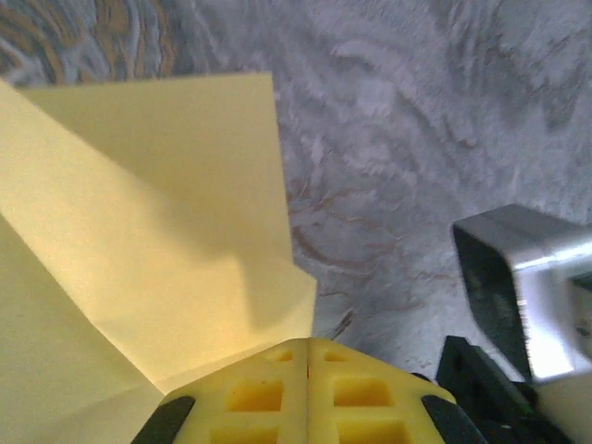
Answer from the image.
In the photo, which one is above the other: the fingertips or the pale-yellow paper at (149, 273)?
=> the pale-yellow paper at (149, 273)
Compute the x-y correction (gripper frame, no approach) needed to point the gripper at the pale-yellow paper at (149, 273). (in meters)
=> 0.039 to the left / 0.022 up
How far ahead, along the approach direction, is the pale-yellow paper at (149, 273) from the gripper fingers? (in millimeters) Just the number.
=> 6
